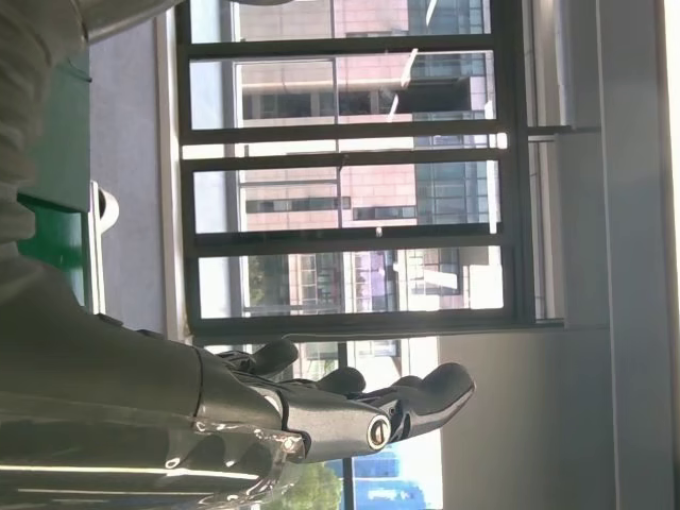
What's the distance from my viewpoint to the spot at pixel <320, 106>?
Options: 1.46 meters | 2.18 meters | 3.26 meters | 4.86 meters
2.18 meters
what is distance of the spot at pixel <398, 336> to the camera
Options: 1.34 meters | 0.55 meters | 2.07 meters | 0.86 meters
2.07 meters
I'm wondering how far the spot at pixel <635, 457> is from the spot at pixel <320, 106>.
Options: 2.99 meters | 2.05 meters
2.05 meters
Give me the depth of the spot at pixel <92, 272>.
Options: 0.91 meters | 0.63 meters
0.63 meters
From where this photo was taken, how far away is the spot at pixel <396, 489>?
Options: 3.04 meters | 2.08 meters
2.08 meters
